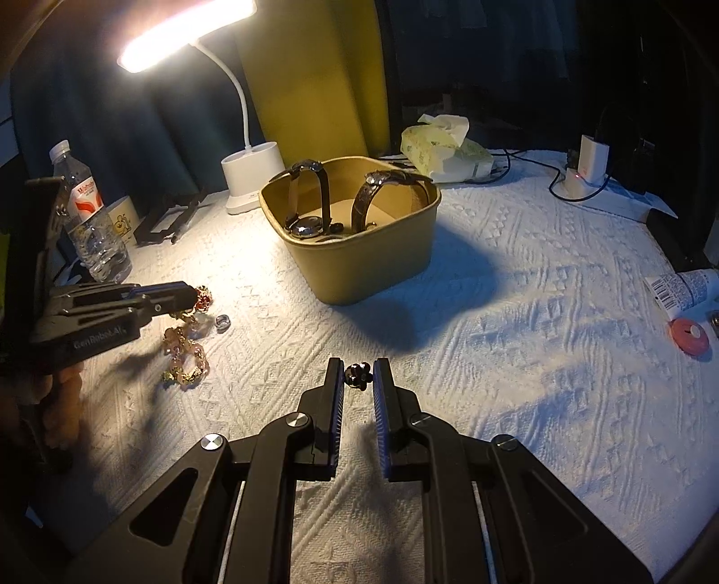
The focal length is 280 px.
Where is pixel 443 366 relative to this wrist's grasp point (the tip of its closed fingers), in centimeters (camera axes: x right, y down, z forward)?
(4.6, 0.1, 1.4)

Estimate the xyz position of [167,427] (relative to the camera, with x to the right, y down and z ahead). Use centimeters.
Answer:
(-12.4, 8.5, 13.4)

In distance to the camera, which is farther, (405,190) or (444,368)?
(405,190)

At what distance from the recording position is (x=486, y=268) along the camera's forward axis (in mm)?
193

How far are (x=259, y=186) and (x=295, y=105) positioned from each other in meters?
0.144

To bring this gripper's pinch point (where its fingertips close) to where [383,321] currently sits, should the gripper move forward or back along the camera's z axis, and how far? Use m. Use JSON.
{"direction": "forward", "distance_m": 0.045}

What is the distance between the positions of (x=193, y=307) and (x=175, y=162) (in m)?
0.388

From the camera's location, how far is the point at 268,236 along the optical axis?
0.284 m

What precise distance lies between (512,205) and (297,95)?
1.126ft

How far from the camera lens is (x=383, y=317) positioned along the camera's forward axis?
6.94 inches

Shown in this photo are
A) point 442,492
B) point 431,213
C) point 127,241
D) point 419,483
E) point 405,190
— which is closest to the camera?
point 442,492

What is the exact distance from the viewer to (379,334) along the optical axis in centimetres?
16.7

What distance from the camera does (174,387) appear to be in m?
0.156

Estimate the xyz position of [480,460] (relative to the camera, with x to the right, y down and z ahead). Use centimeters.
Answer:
(3.3, 4.4, 6.0)

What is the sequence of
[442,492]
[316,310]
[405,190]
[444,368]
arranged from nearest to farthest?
[442,492] < [444,368] < [316,310] < [405,190]

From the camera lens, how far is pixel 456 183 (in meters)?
0.310

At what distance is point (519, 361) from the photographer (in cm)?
13.4

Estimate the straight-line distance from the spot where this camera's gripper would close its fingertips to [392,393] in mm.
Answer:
41

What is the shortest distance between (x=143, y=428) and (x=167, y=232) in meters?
0.309

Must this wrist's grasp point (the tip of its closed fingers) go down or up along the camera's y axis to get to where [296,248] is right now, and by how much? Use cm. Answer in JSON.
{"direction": "up", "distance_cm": 6.6}

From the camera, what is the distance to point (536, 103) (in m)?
0.346

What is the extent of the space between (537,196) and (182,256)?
444 millimetres

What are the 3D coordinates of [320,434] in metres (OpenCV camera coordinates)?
(-0.011, 0.039, 0.072)

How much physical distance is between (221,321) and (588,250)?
32.7cm

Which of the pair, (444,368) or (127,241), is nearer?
(444,368)

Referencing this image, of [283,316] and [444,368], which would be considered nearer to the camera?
[444,368]

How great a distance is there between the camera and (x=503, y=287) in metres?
0.176
